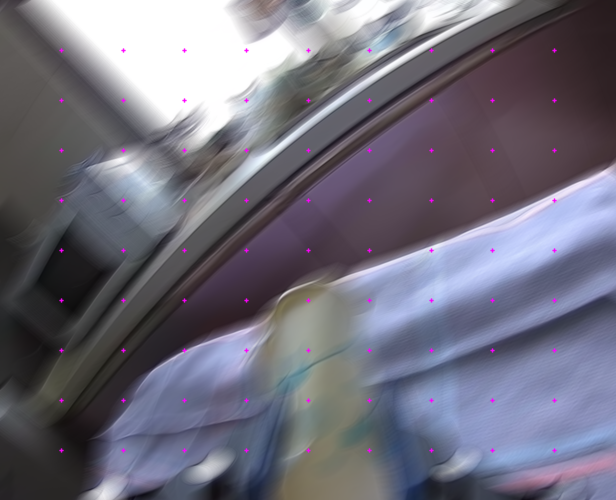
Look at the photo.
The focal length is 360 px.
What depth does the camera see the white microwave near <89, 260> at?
The depth is 735 millimeters.

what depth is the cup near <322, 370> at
Maybe 103 millimeters.

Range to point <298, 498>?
I'd say 86 millimeters.

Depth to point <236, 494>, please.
The depth is 65 millimeters.

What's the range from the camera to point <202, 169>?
Depth: 925 millimeters.

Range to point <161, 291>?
Point <161, 291> sits about 585 millimeters away.

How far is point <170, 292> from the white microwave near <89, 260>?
About 312 millimeters.

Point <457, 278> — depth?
194 millimeters, roughly.

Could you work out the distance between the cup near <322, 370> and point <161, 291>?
Just about 549 millimeters.

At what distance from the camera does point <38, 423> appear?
Close to 601 millimeters.

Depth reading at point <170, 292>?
Looks like 596 millimeters.

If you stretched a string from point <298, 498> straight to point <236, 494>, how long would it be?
The distance is about 31 millimeters.

